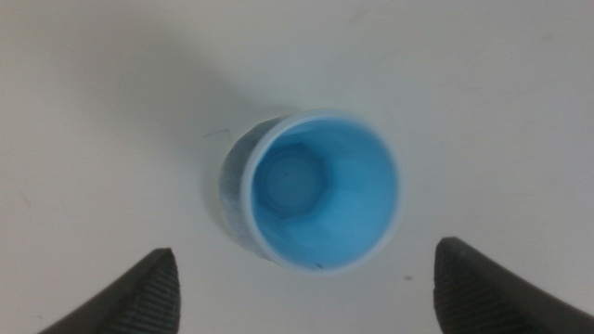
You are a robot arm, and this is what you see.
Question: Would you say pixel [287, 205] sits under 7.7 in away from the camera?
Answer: No

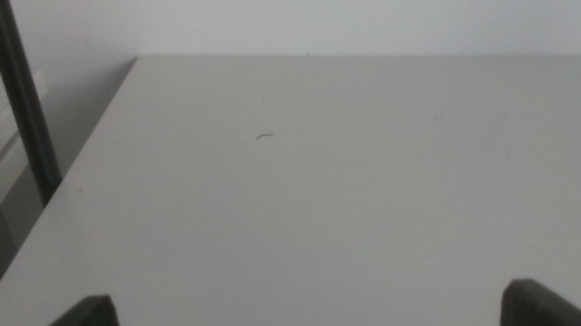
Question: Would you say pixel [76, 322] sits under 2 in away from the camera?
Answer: No

